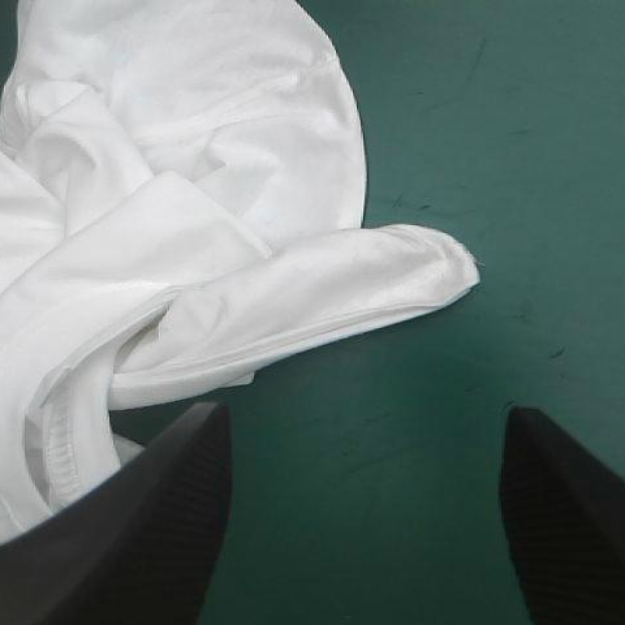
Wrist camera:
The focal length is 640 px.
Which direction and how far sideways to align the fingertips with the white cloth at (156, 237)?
Roughly 10.2 centimeters to the left.

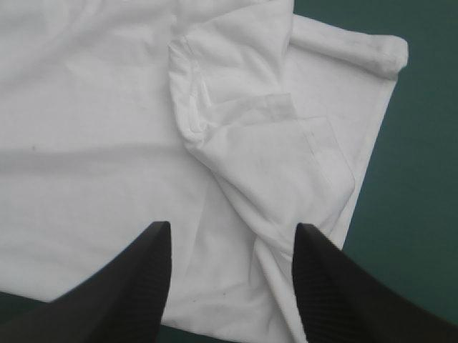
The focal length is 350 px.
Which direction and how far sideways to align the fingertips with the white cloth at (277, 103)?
Roughly 4.1 centimeters to the right.

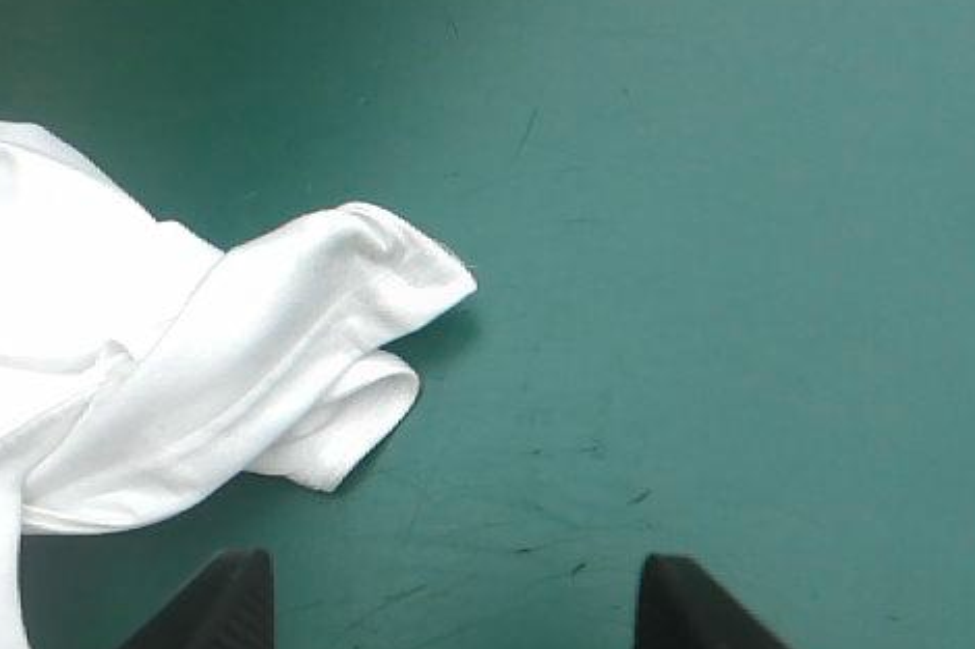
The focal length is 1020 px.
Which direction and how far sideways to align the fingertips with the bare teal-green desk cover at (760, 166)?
Roughly 11.6 centimeters to the right.

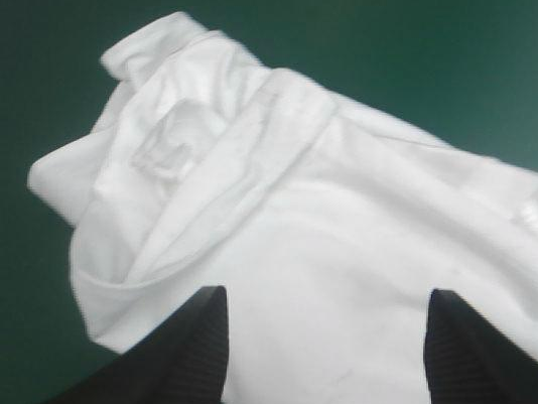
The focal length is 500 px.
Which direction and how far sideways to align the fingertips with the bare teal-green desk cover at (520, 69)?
Roughly 9.9 centimeters to the right.

